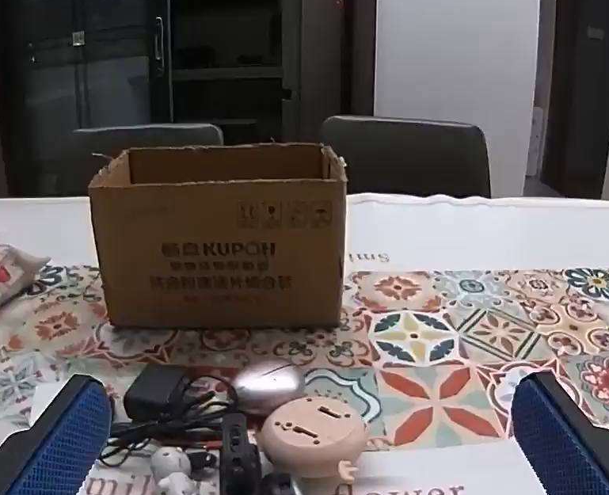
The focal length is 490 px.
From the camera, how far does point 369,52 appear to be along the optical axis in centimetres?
151.1

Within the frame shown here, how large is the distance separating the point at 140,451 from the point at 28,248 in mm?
461

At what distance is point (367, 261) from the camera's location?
613mm

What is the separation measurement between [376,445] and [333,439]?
5.8cm

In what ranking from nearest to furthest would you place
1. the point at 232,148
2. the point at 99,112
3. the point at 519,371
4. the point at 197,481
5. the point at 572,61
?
the point at 197,481 < the point at 519,371 < the point at 232,148 < the point at 99,112 < the point at 572,61

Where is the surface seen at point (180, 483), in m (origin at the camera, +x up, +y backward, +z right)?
(-0.146, -0.271, -0.077)

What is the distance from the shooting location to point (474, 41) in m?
1.487

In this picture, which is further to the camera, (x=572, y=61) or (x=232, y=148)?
(x=572, y=61)

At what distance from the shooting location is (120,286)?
1.436 ft

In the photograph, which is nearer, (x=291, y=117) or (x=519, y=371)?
(x=519, y=371)

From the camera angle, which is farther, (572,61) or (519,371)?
(572,61)

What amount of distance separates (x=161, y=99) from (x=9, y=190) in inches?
31.97

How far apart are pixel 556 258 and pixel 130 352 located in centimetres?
55.0

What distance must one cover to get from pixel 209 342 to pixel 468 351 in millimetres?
244

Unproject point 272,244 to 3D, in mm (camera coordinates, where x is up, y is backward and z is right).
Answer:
(3, -428, -28)

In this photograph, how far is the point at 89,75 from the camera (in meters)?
1.647

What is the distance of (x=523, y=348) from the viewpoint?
432 mm

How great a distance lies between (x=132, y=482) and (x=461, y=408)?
0.255m

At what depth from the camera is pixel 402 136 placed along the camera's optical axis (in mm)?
1006

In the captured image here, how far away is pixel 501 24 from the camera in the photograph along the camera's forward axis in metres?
1.457

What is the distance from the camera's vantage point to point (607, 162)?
8.818ft

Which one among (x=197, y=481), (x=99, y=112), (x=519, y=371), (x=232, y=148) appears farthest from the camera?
(x=99, y=112)

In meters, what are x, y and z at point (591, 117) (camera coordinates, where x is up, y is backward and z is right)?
(0.889, -2.872, 1.980)
